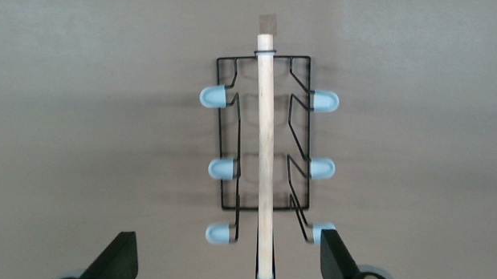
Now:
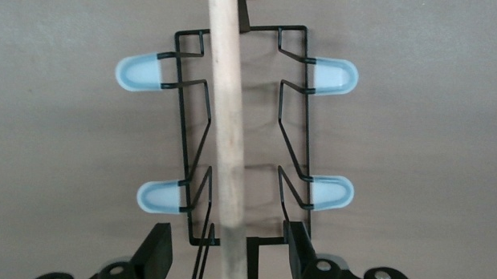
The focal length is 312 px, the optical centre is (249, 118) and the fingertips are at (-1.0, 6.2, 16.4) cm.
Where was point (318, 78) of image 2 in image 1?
[316, 102]
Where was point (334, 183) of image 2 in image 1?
[324, 162]
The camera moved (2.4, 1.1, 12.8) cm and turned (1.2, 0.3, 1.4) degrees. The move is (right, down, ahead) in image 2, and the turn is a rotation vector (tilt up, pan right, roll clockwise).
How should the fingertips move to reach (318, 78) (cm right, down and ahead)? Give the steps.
Match in image 1: (316, 102)
Lens distortion: small
Corrected for the turn = (316, 102) rotated by (-1.2, -0.3, -1.4) degrees = (314, 107)
Parallax in y = 107 - 78 = 29 px
Pixels from centre = 107 - 118 = -11 px
Depth = (focal length · move down - pixels from centre · move ahead) / parallax = (312 · 1.1 - (-11) · 12.8) / 29 = (343.2 - (-140.8)) / 29 = 484 / 29 = 16.7 cm
Right of the camera = (x - centre x) · depth / focal length = (318 - 249) · 16.7 / 312 = 3.7 cm
Down from the camera = (y - centre y) · depth / focal length = (78 - 118) · 16.7 / 312 = -2.1 cm
From the fingertips = (right, down, depth) - fingertips = (3.7, -2.1, 16.7) - (-1.0, 6.2, 16.4) = (4.7, -8.3, 0.3) cm
Would the fingertips close on that exact spot? no
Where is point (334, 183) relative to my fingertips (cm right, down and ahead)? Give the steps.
Match in image 1: (324, 162)
Lens distortion: small, but the shift is too small to rely on once the turn is undone
Depth ≈ 18.2 cm
Right of the camera = (x - centre x) · depth / focal length = (334 - 249) · 18.2 / 312 = 5.0 cm
Down from the camera = (y - centre y) · depth / focal length = (183 - 118) · 18.2 / 312 = 3.8 cm
From the fingertips = (right, down, depth) - fingertips = (5.0, 3.8, 18.2) - (-1.0, 6.2, 16.4) = (6.0, -2.4, 1.8) cm
Would the fingertips close on that exact spot? no
